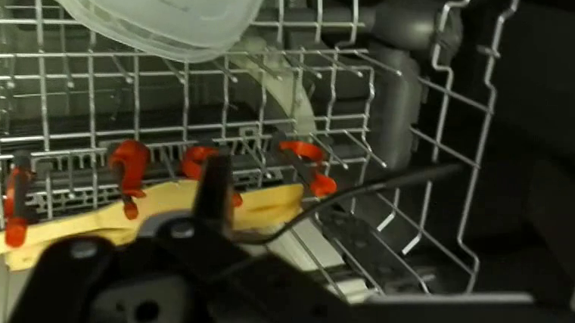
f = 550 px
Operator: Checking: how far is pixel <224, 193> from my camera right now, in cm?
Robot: about 13.5 cm
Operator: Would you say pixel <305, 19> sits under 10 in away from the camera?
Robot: no
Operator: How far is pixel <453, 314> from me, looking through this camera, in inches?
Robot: about 3.7 in
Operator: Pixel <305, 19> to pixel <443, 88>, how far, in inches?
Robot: about 6.0 in
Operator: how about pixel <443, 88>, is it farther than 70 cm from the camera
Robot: no
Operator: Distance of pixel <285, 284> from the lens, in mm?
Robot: about 92 mm
